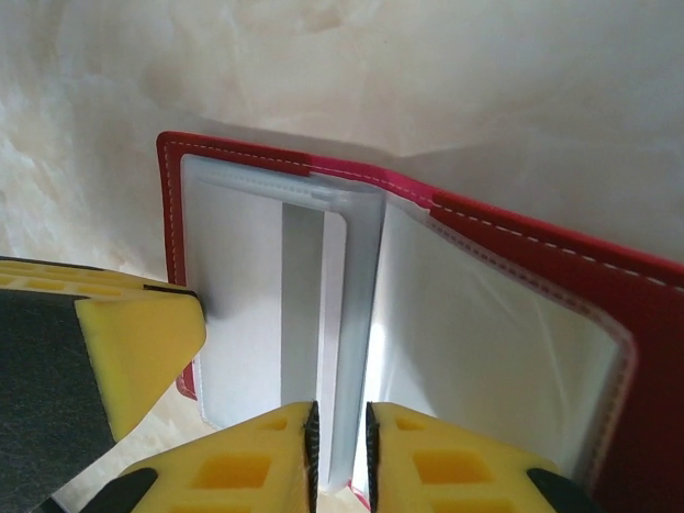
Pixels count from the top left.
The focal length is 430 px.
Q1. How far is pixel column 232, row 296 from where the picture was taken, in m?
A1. It's about 0.134 m away.

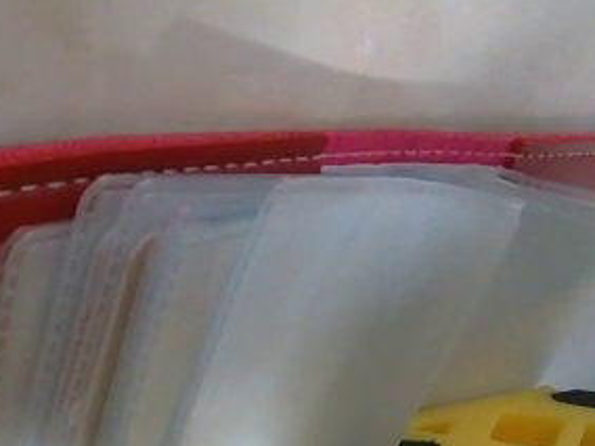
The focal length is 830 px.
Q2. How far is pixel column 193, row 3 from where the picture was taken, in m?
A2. It's about 0.085 m away.

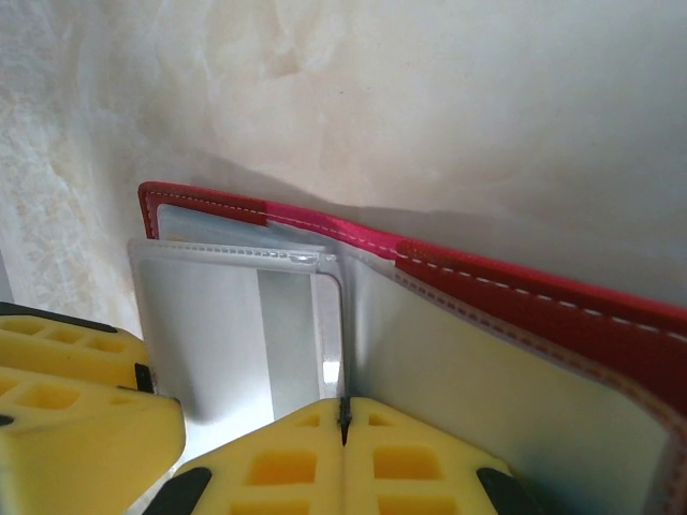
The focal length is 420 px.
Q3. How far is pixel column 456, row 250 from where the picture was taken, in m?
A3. It's about 0.072 m away.

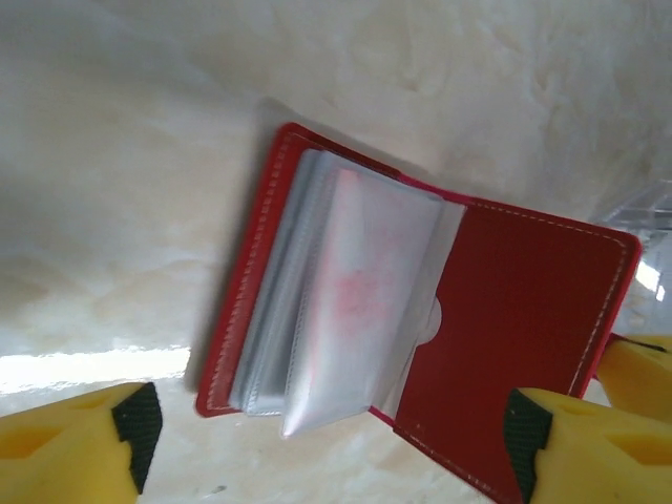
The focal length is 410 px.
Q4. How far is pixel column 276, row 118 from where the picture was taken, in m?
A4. It's about 0.135 m away.

